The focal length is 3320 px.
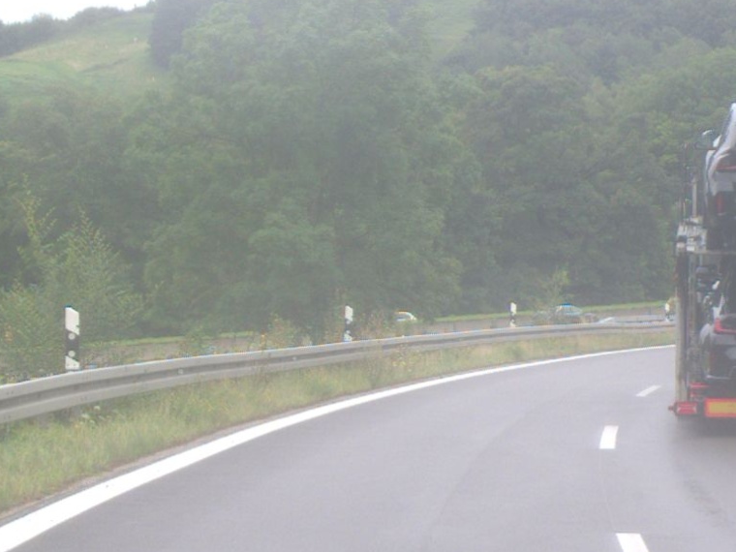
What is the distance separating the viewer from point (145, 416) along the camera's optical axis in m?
33.0

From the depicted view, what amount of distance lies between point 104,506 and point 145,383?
946cm

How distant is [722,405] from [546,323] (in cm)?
4232

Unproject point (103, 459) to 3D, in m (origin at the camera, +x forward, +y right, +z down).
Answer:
(26.54, -2.12, 1.46)

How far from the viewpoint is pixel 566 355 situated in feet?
253

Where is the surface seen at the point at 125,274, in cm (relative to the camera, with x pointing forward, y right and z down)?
(3264, -239, -1)

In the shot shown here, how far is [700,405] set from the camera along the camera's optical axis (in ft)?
117

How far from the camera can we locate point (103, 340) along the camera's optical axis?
1199 inches

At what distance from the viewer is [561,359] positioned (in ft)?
237

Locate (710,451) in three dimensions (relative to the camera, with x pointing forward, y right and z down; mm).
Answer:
(35439, 3655, 1864)

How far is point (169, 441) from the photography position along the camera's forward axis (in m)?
30.5

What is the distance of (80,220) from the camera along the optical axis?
3282 centimetres

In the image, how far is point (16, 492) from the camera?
73.1 feet

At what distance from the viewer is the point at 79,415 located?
30.4m
